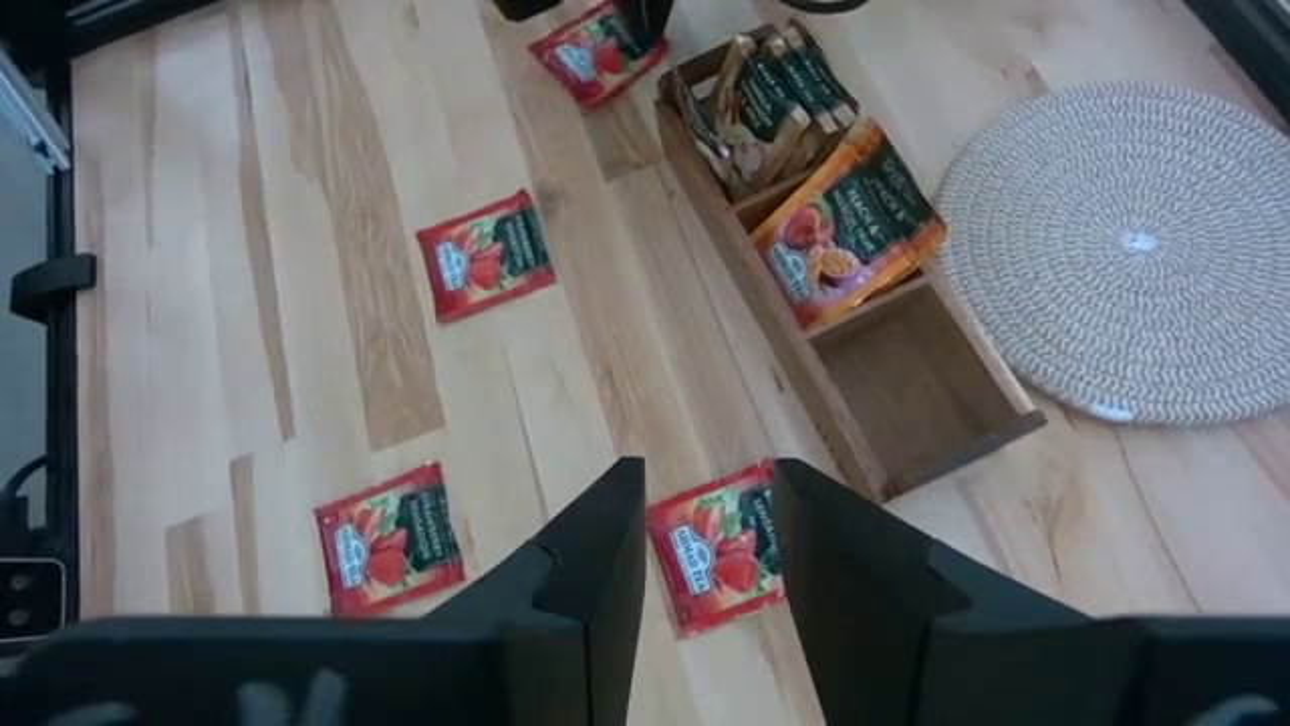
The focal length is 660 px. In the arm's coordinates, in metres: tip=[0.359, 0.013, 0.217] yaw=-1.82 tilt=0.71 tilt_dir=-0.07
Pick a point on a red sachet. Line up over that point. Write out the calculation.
Red sachet: at (710, 545)
Spot straight below the gripper: (734, 557)
Offset right in the image: about -0.012 m
Offset up in the image: about 0.005 m
Image right, in the arm's axes = (cos(yaw), sin(yaw)) = (cos(-1.82), sin(-1.82)) = (-0.247, -0.969)
Image up, in the arm's axes = (-sin(yaw), cos(yaw)) = (0.969, -0.247)
Move = offset right * image right + offset up * image up = -0.012 * (-0.247, -0.969) + 0.005 * (0.969, -0.247) = (0.008, 0.010) m
Goal = tip + move = (0.359, 0.013) + (0.008, 0.010) = (0.367, 0.023) m
Length of the move = sqrt(0.008^2 + 0.010^2) = 0.013 m
Lined up before the move (within 0.02 m)? 0.013 < 0.02, so yes
